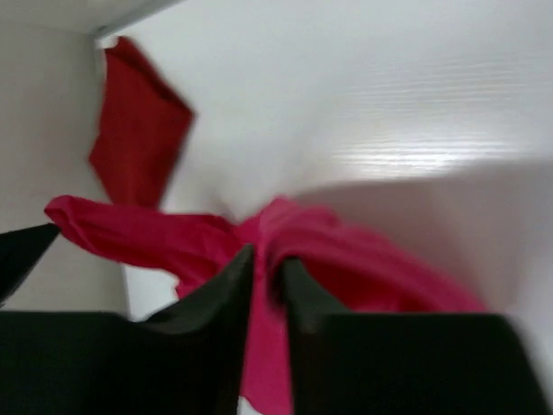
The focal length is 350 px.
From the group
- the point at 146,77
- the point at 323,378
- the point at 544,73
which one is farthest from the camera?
the point at 146,77

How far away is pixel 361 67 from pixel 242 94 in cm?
15.9

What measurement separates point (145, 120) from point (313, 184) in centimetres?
29.6

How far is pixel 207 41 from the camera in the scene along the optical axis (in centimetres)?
45.0

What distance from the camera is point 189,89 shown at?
19.31 inches

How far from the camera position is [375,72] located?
1.019 ft

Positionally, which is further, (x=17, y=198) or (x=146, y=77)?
(x=17, y=198)

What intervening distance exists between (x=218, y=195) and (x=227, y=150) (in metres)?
0.066

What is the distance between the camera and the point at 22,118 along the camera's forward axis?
0.634 m

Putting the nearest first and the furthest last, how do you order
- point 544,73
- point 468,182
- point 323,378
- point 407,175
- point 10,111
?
1. point 323,378
2. point 544,73
3. point 468,182
4. point 407,175
5. point 10,111

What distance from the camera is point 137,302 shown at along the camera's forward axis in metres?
0.723

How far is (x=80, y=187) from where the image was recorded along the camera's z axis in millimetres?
719

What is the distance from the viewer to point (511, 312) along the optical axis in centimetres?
27.0

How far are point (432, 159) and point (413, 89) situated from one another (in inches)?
2.39

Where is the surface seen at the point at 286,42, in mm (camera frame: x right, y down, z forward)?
(10, -173, 369)

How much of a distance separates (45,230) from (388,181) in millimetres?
338

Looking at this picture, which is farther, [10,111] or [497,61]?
[10,111]

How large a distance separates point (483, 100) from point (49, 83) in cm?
72.0

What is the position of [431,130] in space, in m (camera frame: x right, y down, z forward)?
(0.128, -0.063, 0.287)

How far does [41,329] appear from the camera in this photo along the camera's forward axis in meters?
0.034

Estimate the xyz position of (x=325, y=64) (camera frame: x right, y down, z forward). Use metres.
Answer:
(0.048, -0.139, 0.342)

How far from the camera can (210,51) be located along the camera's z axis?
1.473ft

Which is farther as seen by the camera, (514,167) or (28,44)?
(28,44)
